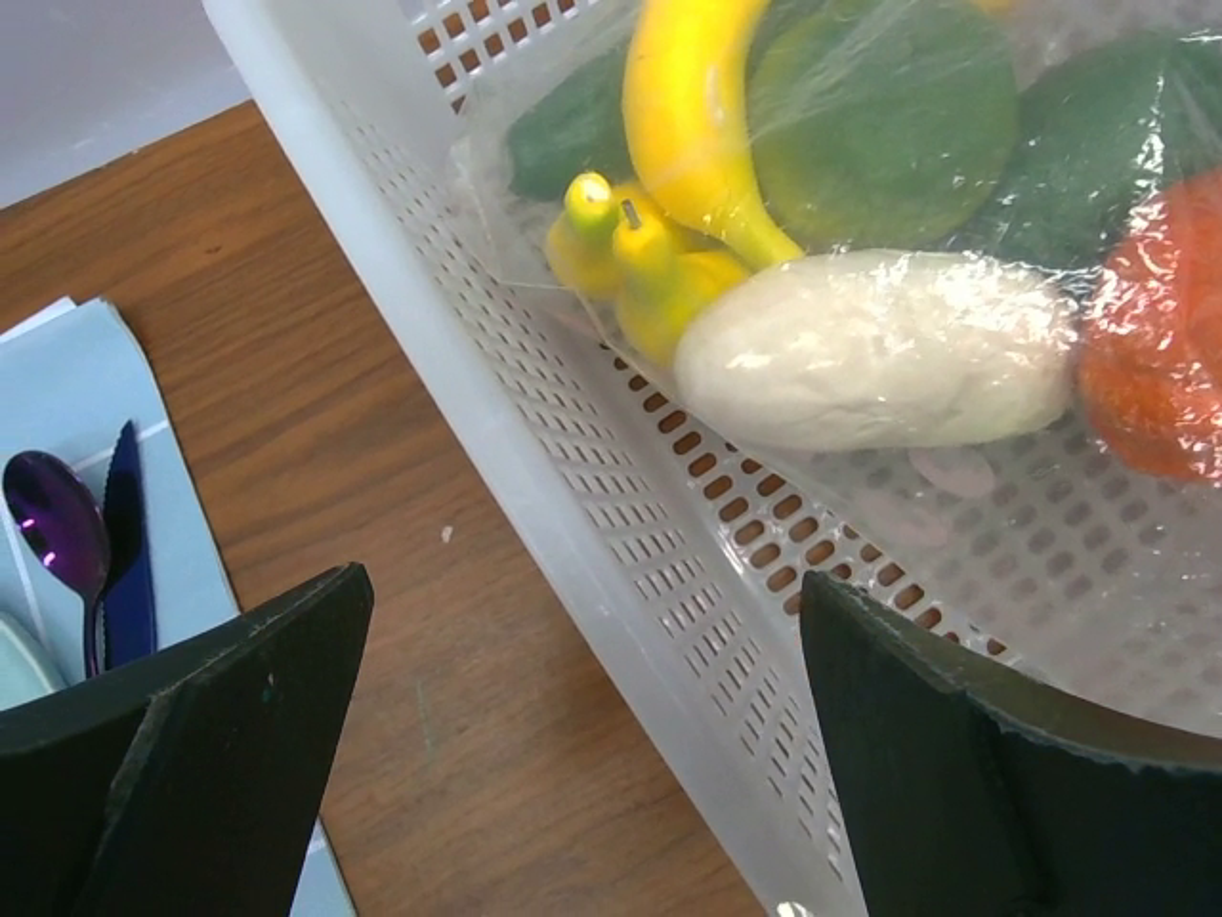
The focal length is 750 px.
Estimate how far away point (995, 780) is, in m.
0.07
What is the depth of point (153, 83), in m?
0.30
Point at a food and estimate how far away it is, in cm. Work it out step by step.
Location: (860, 348)
Opposite edges: (678, 350), (1070, 350)
Size in pixels = 1070 − 678 = 392 px
True size ≈ 9.4 cm
Depth = focal length × true size / size in pixels = 750 × 9.4 / 392 = 18.0 cm
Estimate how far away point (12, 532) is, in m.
0.28
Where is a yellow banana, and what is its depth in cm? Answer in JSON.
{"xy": [684, 77], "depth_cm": 20.1}
